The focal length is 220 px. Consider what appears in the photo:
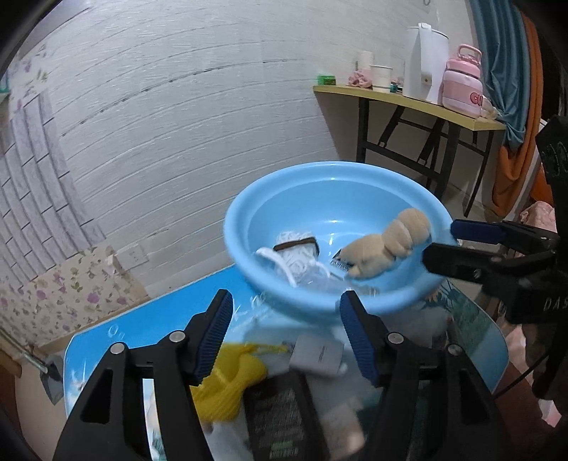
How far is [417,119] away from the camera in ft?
2.070

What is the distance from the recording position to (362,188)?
12.18 inches

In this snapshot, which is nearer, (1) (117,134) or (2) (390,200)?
(2) (390,200)

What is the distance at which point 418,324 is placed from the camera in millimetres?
201

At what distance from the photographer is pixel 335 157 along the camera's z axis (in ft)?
3.001

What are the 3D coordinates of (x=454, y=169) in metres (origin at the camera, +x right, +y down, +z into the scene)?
(1.285, -0.513, 1.224)

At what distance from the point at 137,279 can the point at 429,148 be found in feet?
3.942

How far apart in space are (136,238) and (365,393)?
2.616 feet

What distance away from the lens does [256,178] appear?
785mm

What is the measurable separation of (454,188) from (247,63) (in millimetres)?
1647

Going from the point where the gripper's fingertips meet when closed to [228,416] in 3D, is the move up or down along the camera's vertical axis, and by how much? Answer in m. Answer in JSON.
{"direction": "down", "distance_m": 0.090}

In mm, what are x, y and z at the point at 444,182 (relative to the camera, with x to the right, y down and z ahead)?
(512, -177, 544)

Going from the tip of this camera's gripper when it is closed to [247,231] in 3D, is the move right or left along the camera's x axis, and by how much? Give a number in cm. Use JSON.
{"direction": "left", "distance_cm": 4.2}

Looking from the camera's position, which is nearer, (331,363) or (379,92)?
(331,363)

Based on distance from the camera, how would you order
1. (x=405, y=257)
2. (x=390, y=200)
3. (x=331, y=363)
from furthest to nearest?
(x=390, y=200) > (x=405, y=257) > (x=331, y=363)

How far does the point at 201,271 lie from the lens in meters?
0.891

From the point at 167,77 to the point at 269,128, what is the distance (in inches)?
15.70

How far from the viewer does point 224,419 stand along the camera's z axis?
0.108 m

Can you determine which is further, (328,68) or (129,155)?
(328,68)

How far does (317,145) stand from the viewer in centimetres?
83.2

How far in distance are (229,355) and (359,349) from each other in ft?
0.386

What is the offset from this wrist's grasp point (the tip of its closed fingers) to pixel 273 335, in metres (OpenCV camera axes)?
(-0.012, 0.072, 0.088)

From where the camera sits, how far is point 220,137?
2.064 ft

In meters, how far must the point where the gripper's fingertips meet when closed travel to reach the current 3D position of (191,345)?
0.070

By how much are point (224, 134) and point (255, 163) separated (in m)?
0.162

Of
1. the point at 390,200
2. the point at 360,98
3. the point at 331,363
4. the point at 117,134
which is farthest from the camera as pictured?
the point at 360,98

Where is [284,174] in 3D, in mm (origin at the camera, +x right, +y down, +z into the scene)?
(-1, -91, 307)
